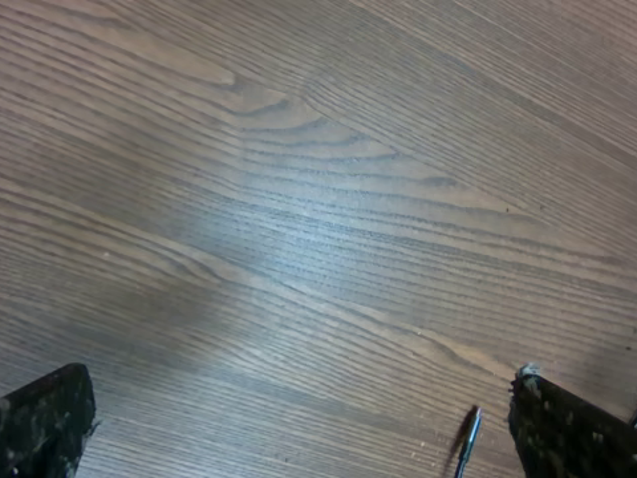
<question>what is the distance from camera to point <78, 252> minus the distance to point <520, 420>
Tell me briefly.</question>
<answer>Something like 7 inches.</answer>
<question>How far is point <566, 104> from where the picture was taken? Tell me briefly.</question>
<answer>15 inches or so.</answer>
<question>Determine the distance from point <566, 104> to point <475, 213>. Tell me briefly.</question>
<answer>Approximately 5 inches.</answer>
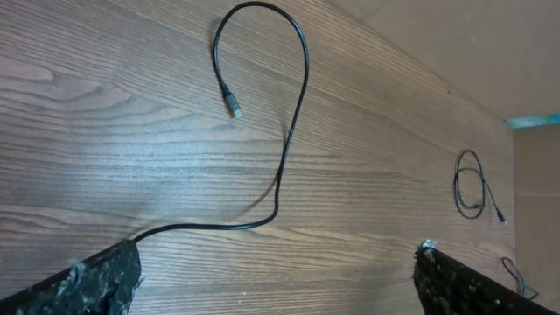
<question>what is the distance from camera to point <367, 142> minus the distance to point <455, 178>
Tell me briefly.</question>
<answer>Something like -7 inches.</answer>
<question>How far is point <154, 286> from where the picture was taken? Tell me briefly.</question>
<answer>12 inches or so.</answer>
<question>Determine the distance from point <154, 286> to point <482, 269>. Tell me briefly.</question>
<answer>Approximately 31 inches.</answer>
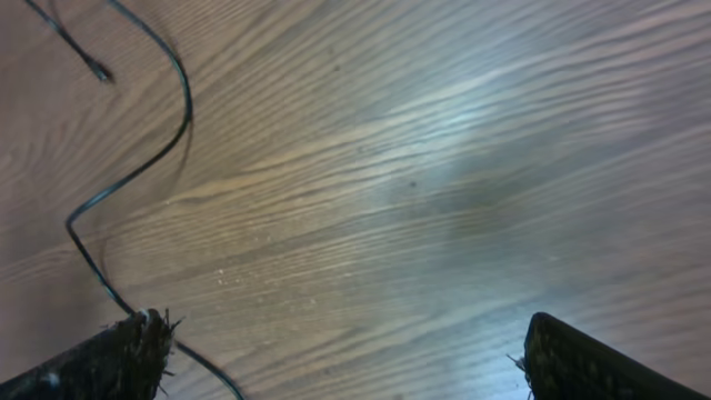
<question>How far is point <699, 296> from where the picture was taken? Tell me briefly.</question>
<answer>9 inches or so.</answer>
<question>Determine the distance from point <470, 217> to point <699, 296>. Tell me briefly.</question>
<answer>Approximately 6 inches.</answer>
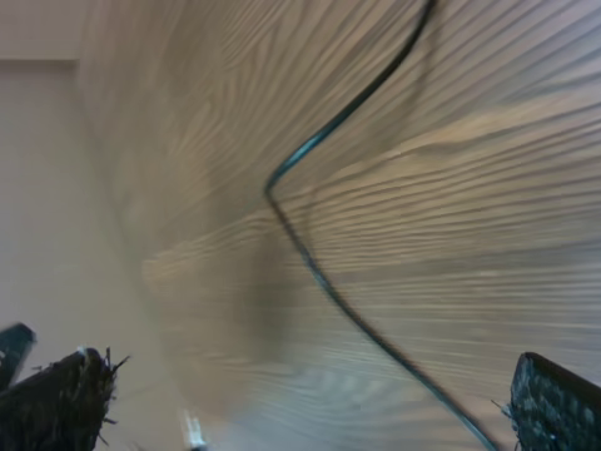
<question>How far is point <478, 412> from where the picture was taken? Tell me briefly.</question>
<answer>10 inches or so.</answer>
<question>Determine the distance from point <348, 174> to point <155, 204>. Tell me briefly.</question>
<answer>Approximately 16 inches.</answer>
